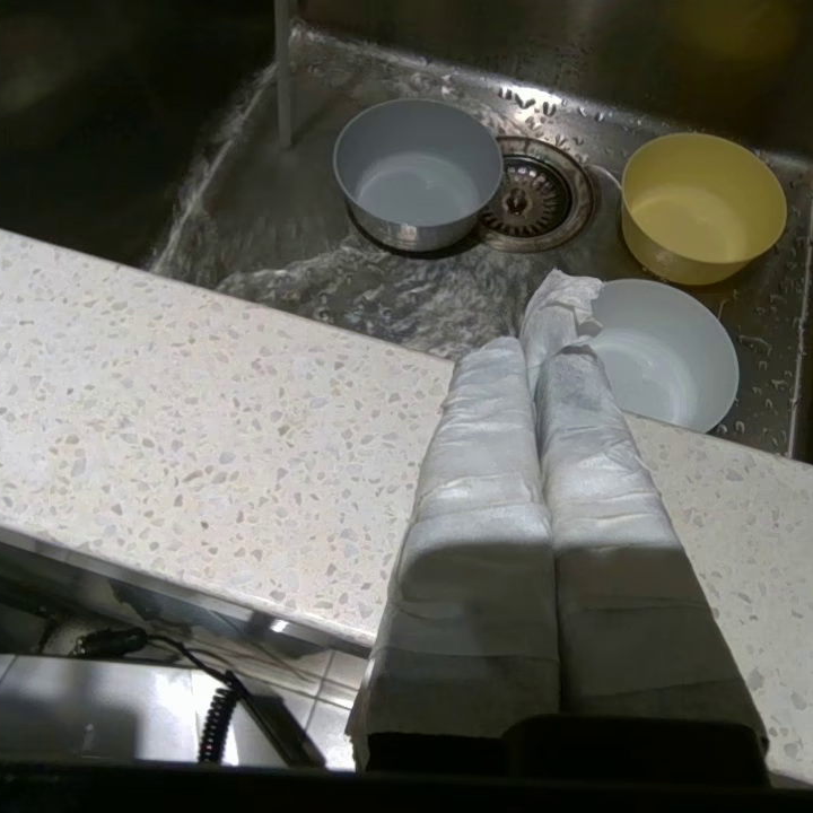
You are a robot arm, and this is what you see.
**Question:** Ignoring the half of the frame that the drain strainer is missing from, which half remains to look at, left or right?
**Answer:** right

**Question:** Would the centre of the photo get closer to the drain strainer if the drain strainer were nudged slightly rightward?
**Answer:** no

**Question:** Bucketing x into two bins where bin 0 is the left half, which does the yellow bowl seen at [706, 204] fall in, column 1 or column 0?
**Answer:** column 1

